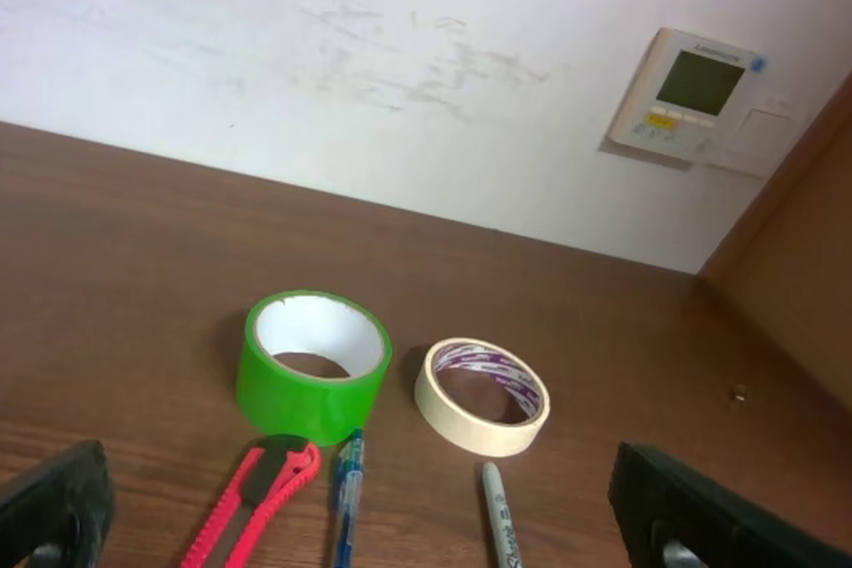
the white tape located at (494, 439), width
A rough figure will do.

Approx. 83 mm.

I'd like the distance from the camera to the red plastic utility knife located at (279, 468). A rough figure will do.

Approx. 279 mm.

